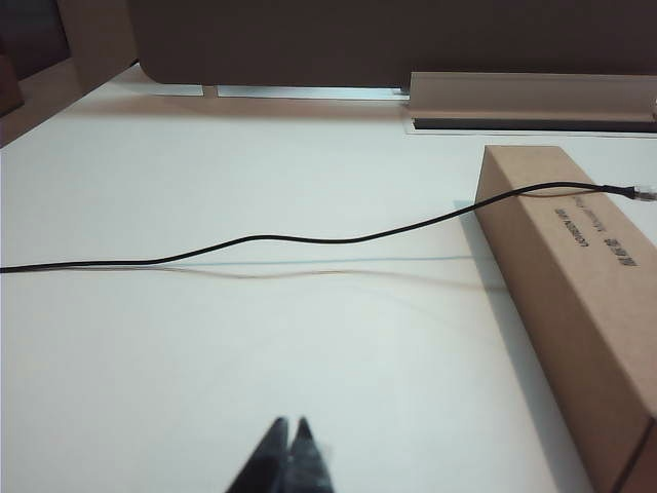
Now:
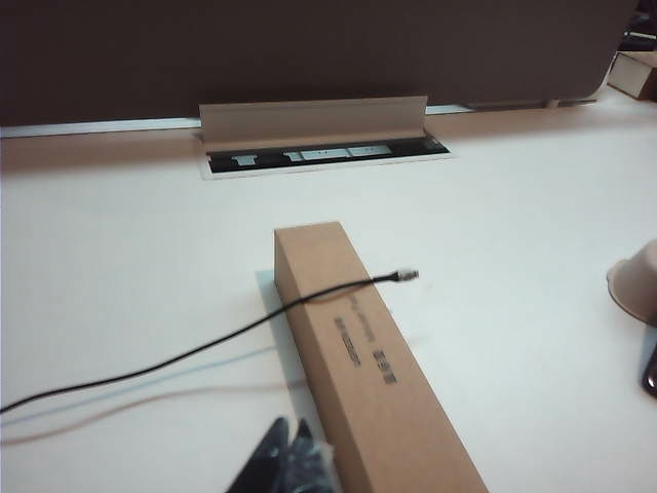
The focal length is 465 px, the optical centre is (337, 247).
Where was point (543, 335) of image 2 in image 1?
out of view
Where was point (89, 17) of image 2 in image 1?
out of view
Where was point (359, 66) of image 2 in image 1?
[583, 40]
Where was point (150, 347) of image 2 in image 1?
[349, 236]
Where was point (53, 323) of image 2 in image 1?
[270, 207]
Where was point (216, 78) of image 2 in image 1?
[431, 48]
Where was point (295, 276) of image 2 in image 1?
[507, 176]
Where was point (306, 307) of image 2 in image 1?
[520, 198]
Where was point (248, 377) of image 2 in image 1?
[443, 274]
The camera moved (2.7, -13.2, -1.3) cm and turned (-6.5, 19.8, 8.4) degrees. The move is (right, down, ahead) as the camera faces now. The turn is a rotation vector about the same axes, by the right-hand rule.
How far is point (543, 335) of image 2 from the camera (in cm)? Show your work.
In image 1: out of view, so can't triangulate
Estimated depth ≈ 45.9 cm
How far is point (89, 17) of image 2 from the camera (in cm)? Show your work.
In image 1: out of view, so can't triangulate
Estimated depth ≈ 57.3 cm
